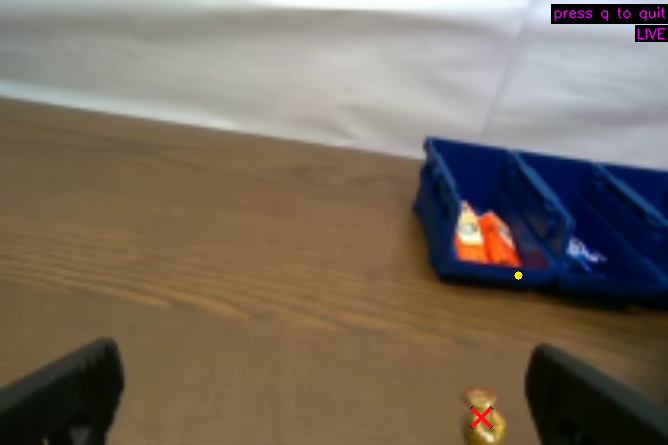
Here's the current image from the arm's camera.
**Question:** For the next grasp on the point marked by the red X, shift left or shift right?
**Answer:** right

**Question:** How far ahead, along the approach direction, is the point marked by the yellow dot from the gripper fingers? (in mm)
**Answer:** 241

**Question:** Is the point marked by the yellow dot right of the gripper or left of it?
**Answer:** right

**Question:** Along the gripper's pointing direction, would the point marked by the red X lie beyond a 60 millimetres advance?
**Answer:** Yep.

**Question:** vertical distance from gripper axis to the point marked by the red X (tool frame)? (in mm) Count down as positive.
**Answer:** 153

